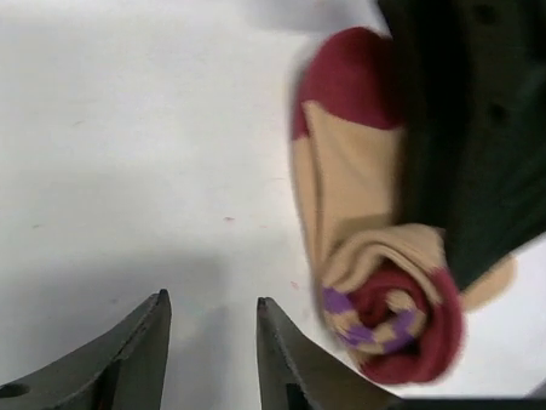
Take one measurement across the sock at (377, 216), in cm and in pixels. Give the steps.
Actual size ≈ 12.7 cm
Endpoints: (300, 79), (456, 355)
Size in the image = √((456 - 300)² + (355 - 79)²) = 317 px
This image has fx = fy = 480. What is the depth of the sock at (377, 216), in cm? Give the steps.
Distance = focal length · actual size / size in the image = 480 · 12.7 / 317 = 19.2 cm
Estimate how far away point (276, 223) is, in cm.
20.0
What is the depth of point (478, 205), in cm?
17.7
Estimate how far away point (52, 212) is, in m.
0.15
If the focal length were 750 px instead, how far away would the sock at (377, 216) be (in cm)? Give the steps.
Distance = focal length · actual size / size in the image = 750 · 12.7 / 317 = 30.0 cm
